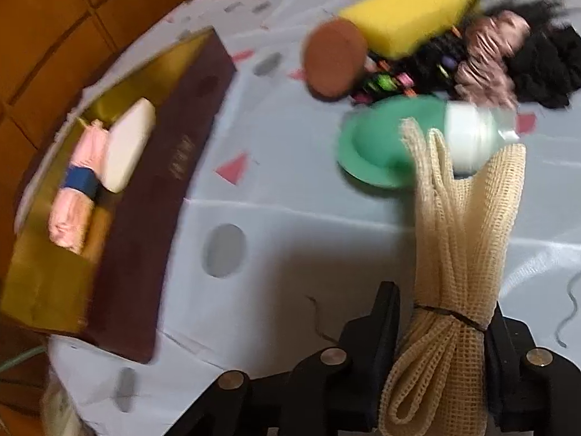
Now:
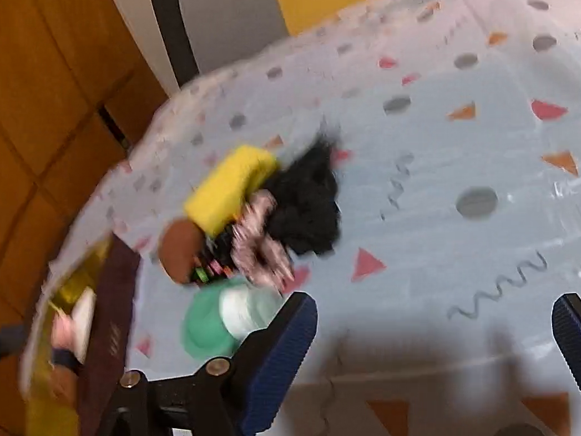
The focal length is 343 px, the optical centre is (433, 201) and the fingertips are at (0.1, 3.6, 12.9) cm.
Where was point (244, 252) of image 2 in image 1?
[490, 64]
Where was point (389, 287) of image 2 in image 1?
out of view
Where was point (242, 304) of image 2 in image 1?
[481, 122]
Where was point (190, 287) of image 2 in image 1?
[334, 105]
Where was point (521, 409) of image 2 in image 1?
out of view
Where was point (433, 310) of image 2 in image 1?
out of view
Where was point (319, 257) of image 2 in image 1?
[549, 111]
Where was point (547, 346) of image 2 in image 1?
out of view
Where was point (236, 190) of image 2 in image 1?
[451, 6]
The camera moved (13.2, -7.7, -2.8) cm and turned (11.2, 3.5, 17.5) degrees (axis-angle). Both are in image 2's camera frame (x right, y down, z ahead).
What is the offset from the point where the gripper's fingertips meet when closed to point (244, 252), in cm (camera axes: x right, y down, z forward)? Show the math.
Match in image 1: (490, 64)
Lens distortion: too large to triangulate
Estimated depth ≈ 21.2 cm
Right of the camera ≈ -13.3 cm
Down from the camera ≈ 3.5 cm
Offset = (right, down, depth) - fingertips = (-13.3, 3.5, 21.2) - (0.1, 3.6, 12.9) = (-13.4, -0.1, 8.3) cm
Would closing now pinch that exact spot? no
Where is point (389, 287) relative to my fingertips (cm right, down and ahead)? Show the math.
Match in image 1: out of view, so can't triangulate
Estimated depth ≈ 21.7 cm
Right of the camera ≈ -2.9 cm
Down from the camera ≈ 5.6 cm
Offset = (right, down, depth) - fingertips = (-2.9, 5.6, 21.7) - (0.1, 3.6, 12.9) = (-3.0, 2.0, 8.8) cm
Would closing now pinch that exact spot? no
